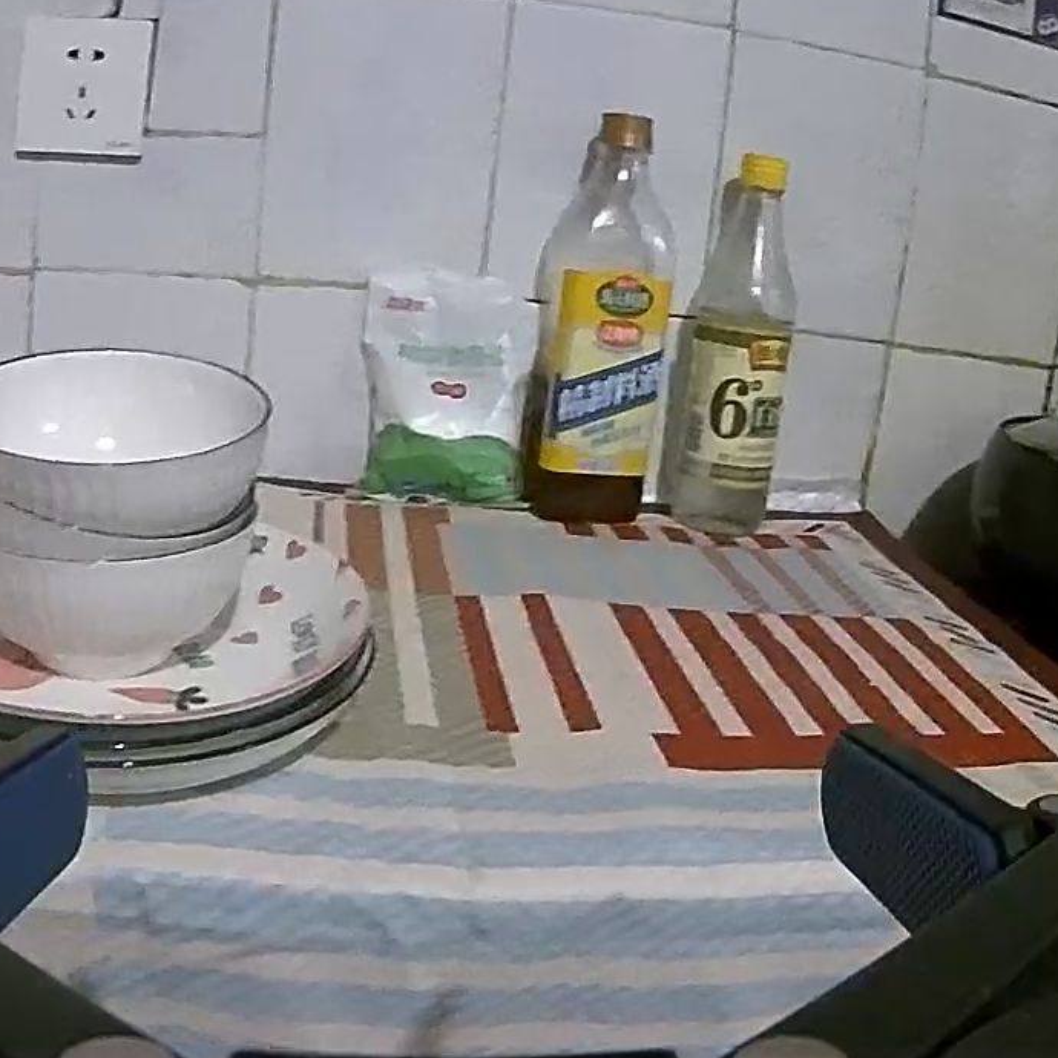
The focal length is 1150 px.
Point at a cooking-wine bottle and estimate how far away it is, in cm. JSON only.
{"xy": [606, 258], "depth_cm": 70.8}
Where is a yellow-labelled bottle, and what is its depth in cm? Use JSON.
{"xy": [735, 348], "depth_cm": 71.9}
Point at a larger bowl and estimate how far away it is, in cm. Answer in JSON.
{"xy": [36, 410], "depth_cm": 42.9}
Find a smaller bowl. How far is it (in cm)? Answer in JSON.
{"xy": [95, 618], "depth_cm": 38.6}
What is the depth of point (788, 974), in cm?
36.6
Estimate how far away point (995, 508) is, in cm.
68.3
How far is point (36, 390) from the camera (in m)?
0.432
